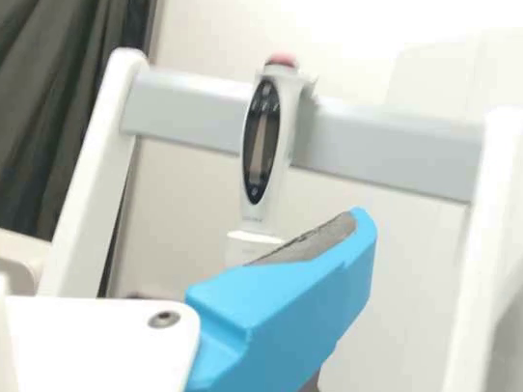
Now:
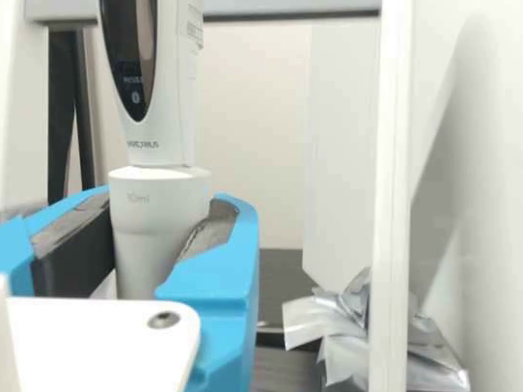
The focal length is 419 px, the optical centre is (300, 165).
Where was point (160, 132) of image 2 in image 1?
moved
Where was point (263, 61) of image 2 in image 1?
hidden
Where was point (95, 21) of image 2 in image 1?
[186, 141]
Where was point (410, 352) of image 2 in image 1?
out of view
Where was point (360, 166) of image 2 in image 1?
[408, 304]
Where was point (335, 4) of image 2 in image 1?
[428, 181]
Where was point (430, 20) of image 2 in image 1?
[513, 191]
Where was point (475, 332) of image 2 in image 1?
out of view
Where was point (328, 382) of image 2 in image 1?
out of view
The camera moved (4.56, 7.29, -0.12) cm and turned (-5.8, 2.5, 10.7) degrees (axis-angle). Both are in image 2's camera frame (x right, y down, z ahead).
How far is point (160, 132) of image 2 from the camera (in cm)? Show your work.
Same point in image 1: it moved, so can't triangulate
Estimated depth ≈ 10.9 cm
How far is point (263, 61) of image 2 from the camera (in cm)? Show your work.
Same point in image 1: hidden, so can't triangulate
Estimated depth ≈ 102.9 cm
